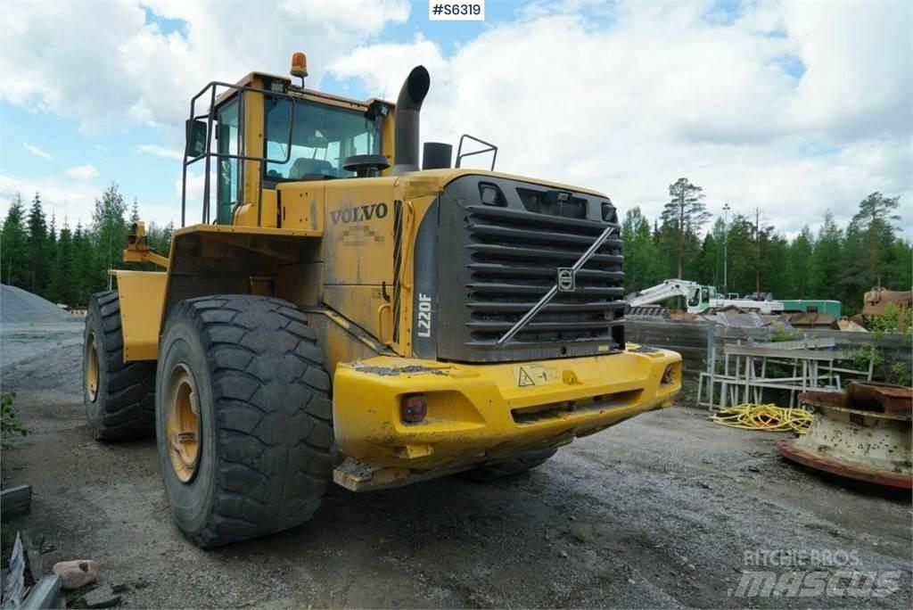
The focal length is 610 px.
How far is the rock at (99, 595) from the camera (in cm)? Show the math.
Endpoints: (85, 607), (120, 593)
Real size ≈ 16.9 cm
Size in pixels = √((120 - 85)² + (607 - 593)²) = 38 px
Depth = focal length · real size / size in pixels = 610 · 16.9 / 38 = 271.3 cm
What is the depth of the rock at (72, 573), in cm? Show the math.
Endpoints: (52, 571), (99, 565)
Real size ≈ 22.4 cm
Size in pixels = √((99 - 52)² + (571 - 565)²) = 47 px
Depth = focal length · real size / size in pixels = 610 · 22.4 / 47 = 290.7 cm
